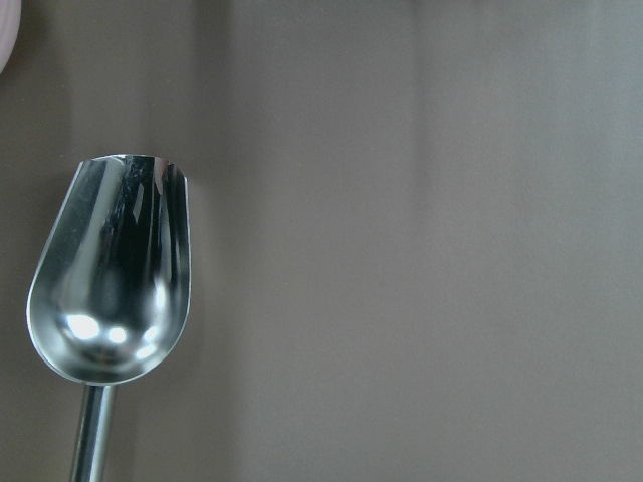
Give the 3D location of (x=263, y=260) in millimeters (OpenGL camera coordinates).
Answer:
(-42, -15, -329)

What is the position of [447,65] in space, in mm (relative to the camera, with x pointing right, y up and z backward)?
(88, 122, -327)

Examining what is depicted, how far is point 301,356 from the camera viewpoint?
33.3 cm

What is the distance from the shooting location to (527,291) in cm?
33.6

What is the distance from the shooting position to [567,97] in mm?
330

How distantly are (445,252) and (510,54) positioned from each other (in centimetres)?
14.7

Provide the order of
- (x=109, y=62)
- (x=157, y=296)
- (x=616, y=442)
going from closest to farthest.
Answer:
(x=157, y=296), (x=109, y=62), (x=616, y=442)

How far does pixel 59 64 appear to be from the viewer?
0.319 metres

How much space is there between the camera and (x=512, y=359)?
337 mm

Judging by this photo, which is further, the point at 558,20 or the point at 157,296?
the point at 558,20

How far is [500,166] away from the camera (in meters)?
0.331

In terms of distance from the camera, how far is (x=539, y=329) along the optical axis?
0.337 metres

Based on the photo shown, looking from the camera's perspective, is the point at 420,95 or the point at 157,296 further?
the point at 420,95

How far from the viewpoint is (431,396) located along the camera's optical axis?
33.7 centimetres

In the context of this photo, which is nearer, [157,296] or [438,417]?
[157,296]

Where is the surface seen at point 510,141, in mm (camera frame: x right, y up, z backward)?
(134, 70, -330)

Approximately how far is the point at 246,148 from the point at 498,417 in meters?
0.266

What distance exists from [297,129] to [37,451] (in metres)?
0.294

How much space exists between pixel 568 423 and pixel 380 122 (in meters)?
0.260

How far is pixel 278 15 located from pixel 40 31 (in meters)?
0.164

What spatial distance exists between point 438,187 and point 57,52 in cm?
28.0

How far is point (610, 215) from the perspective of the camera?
335mm

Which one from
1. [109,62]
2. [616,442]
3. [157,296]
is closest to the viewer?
[157,296]
